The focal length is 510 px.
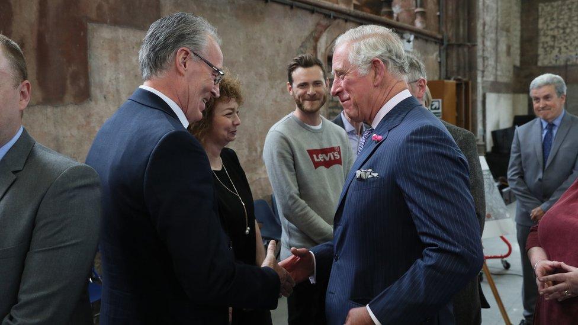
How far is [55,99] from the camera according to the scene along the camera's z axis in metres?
3.89

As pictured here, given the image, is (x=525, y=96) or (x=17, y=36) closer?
(x=17, y=36)

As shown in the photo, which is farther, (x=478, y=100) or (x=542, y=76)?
(x=478, y=100)

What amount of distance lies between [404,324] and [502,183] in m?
9.13

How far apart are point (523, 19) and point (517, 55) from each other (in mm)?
1056

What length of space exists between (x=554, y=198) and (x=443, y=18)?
753 cm

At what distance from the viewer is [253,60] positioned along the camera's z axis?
5773mm

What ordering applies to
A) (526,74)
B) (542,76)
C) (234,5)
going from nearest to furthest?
(542,76) → (234,5) → (526,74)

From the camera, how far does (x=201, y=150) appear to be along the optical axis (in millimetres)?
1507

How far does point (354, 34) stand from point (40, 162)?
1.09 m

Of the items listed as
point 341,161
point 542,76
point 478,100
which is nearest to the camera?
point 341,161

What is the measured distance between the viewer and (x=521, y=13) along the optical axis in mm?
14258

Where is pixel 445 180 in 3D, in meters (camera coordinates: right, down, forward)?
(0.45, 0.05, 1.49)

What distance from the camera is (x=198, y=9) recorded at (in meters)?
5.09

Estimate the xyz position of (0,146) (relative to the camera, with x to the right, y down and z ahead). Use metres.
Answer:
(-0.83, -0.05, 1.48)

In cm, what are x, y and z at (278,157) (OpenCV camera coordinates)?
(-6, -3, 293)

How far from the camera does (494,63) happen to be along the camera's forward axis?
500 inches

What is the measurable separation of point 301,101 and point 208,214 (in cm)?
178

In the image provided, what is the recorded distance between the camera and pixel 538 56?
1409 cm

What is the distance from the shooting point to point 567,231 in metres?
2.23

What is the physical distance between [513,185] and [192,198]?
374 cm

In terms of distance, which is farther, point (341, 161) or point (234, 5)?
point (234, 5)

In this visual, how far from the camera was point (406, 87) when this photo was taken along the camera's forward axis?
1786 mm
